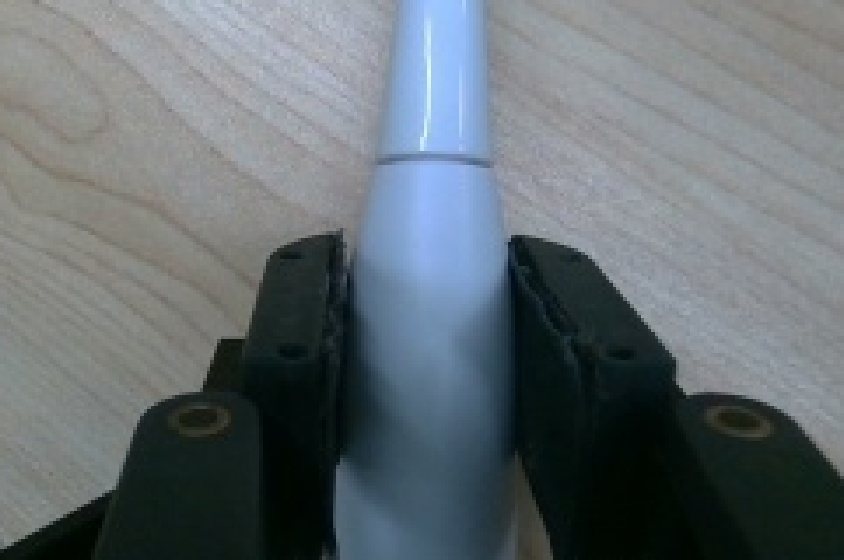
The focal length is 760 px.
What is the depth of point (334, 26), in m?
0.117
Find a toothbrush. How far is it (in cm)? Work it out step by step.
Location: (425, 337)
Endpoints: (355, 248), (506, 248)
Span in pixels = 506 - 355 = 151 px
Physical span ≈ 1.7 cm
Distance = focal length · physical span / span in pixels = 760 · 1.7 / 151 = 8.6 cm
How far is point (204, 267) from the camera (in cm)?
11.6
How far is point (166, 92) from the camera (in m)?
0.119
